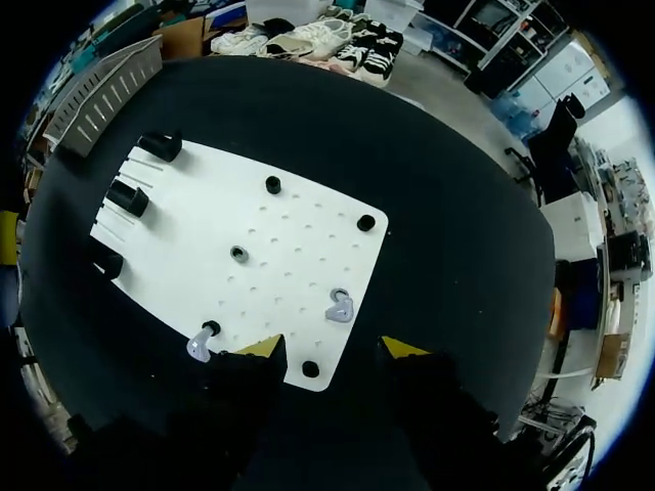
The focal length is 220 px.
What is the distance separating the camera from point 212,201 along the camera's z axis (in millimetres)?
157

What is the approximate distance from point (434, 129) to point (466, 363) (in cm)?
28.9

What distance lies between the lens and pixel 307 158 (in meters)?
0.18

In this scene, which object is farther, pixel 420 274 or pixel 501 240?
pixel 501 240

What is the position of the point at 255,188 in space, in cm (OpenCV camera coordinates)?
(-6.3, -5.6, 16.5)

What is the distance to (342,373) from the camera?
0.16 meters

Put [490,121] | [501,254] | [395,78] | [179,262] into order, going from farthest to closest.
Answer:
[490,121], [395,78], [501,254], [179,262]

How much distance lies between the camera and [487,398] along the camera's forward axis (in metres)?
0.18

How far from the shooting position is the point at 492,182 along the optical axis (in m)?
0.23

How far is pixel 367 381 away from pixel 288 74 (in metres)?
0.36

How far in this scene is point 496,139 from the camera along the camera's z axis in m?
1.43

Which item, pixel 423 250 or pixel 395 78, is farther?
pixel 395 78

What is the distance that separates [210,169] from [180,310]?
0.408ft

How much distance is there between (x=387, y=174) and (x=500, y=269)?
7.25 inches

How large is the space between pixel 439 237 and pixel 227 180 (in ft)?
0.67

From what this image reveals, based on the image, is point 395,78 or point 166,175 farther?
point 395,78

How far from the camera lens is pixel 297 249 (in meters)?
0.16

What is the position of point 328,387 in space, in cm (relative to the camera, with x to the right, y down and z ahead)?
(-0.3, 10.8, 15.6)

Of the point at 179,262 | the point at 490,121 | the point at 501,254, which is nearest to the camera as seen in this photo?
the point at 179,262

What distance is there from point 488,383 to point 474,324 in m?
0.10

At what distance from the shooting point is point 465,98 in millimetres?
1467

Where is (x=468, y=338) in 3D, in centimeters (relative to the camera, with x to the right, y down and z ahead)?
(14.6, 8.7, 18.6)

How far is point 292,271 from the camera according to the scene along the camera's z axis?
160 millimetres
